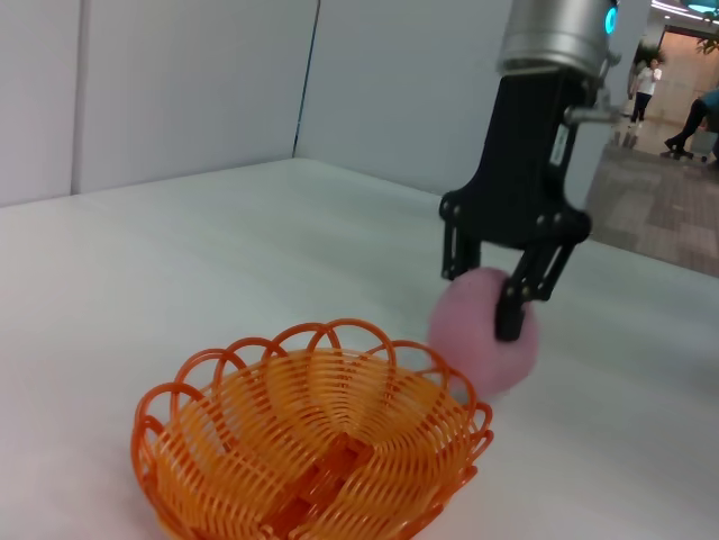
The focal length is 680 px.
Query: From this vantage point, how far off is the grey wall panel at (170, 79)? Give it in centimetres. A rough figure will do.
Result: 64 centimetres
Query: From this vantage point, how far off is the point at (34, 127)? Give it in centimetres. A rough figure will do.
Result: 53 centimetres
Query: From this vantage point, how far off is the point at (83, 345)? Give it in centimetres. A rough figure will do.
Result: 38 centimetres
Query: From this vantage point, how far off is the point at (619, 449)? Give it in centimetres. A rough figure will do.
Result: 39 centimetres
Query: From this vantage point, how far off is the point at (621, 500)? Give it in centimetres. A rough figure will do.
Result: 34 centimetres
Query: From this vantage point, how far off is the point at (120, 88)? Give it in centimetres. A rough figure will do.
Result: 59 centimetres
